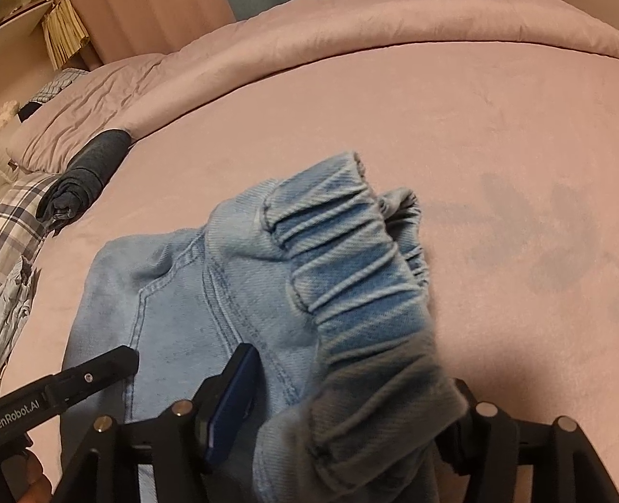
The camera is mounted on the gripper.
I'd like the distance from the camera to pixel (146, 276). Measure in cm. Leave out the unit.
17.3
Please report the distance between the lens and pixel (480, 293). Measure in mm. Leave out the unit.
121
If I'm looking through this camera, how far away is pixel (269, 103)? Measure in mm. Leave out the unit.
384
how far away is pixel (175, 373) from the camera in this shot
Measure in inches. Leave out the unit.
5.3
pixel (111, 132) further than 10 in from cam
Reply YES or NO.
YES
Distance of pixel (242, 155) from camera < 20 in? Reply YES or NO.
YES
